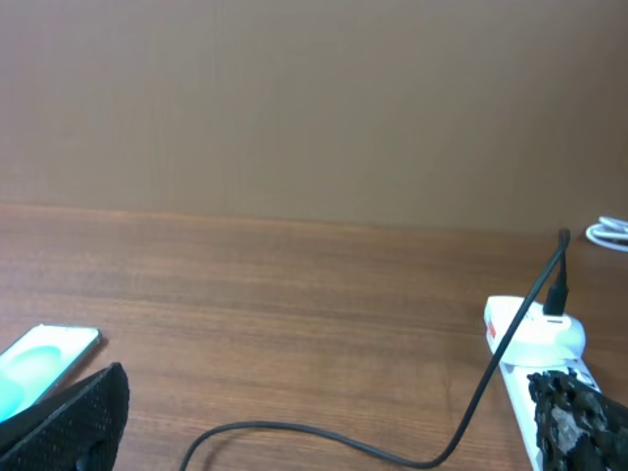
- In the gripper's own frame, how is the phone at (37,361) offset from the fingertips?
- Shift 249 millimeters left, 171 millimeters down and 202 millimeters forward.
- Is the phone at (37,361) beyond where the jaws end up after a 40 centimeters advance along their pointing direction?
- no
